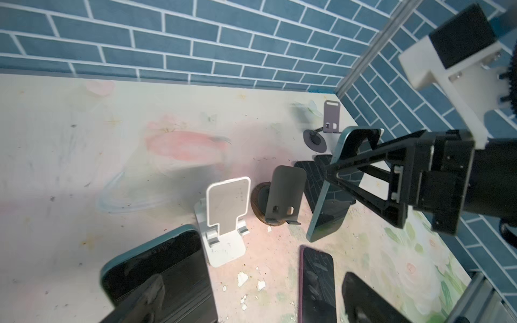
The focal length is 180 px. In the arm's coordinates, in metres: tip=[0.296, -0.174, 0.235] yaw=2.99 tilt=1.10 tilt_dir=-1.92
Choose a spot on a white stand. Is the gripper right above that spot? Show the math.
White stand: at (219, 210)
Going straight down, the gripper lands at: (212, 289)
Gap right in the picture ~ 0.003 m
Gap up in the picture ~ 0.088 m
Picture right, in the arm's axes = (cos(yaw), sin(yaw)) = (cos(2.99), sin(2.99)) = (-0.989, 0.151)
Picture up, in the arm's axes = (-sin(yaw), cos(yaw)) = (-0.151, -0.989)
Move = gap right * picture right + gap up * picture up = 0.003 * (-0.989, 0.151) + 0.088 * (-0.151, -0.989) = (-0.016, -0.087) m
Target = tip + move = (0.296, -0.174) + (-0.016, -0.087) = (0.280, -0.261) m
Distance to move = sqrt((-0.016)**2 + (-0.087)**2) = 0.088 m
Lined up (within 0.02 m)? 0.088 >= 0.02, so no
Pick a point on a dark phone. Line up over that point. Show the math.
Dark phone: at (316, 307)
Going straight down, the gripper lands at: (212, 289)
Gap right in the picture ~ 0.200 m
Gap up in the picture ~ -0.018 m
Picture right, in the arm's axes = (cos(yaw), sin(yaw)) = (cos(2.99), sin(2.99)) = (-0.989, 0.151)
Picture up, in the arm's axes = (-sin(yaw), cos(yaw)) = (-0.151, -0.989)
Move = gap right * picture right + gap up * picture up = 0.200 * (-0.989, 0.151) + (-0.018) * (-0.151, -0.989) = (-0.195, 0.048) m
Target = tip + move = (0.296, -0.174) + (-0.195, 0.048) = (0.101, -0.126) m
Distance to move = sqrt((-0.195)**2 + 0.048**2) = 0.201 m
Lined up before moving (within 0.02 m)? 0.201 >= 0.02, so no
